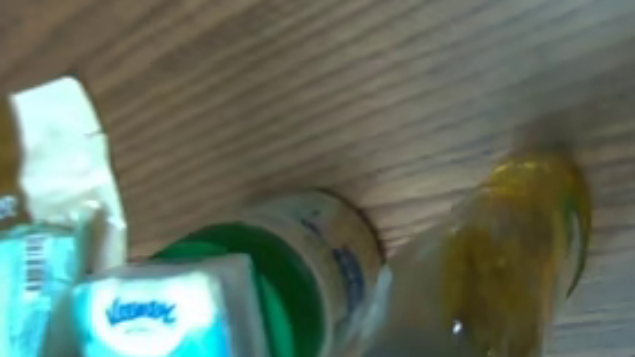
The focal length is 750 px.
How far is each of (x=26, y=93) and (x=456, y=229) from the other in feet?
0.872

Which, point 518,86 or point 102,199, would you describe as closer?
point 518,86

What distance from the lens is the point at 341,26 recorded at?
1.007ft

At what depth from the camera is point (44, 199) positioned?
1.239ft

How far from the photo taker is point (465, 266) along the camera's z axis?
17.2 cm

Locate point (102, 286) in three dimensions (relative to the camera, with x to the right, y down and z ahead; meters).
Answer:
(-0.064, 0.033, 0.242)

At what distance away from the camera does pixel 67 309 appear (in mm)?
354

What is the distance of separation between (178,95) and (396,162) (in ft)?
0.348

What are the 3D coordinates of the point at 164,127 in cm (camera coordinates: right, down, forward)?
(-6.7, -2.3, 35.4)

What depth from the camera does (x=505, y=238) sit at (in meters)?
0.188

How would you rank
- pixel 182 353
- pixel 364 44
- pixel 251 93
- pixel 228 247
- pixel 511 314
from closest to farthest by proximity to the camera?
pixel 511 314 → pixel 182 353 → pixel 228 247 → pixel 364 44 → pixel 251 93

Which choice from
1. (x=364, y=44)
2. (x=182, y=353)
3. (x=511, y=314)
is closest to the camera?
(x=511, y=314)

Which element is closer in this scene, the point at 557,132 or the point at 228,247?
the point at 228,247

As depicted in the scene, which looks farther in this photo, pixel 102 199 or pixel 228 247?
pixel 102 199

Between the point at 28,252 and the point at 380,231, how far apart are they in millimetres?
160

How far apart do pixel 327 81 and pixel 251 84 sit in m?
0.036

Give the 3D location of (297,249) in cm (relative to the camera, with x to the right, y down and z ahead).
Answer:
(-0.6, 2.5, 26.7)

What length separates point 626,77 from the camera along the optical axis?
26.1 centimetres

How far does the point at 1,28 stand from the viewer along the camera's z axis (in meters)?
0.384

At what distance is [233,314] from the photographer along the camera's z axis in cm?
23.1

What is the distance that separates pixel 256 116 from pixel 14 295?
0.442 ft

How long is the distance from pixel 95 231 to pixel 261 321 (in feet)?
0.512

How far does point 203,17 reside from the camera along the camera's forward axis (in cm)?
33.4
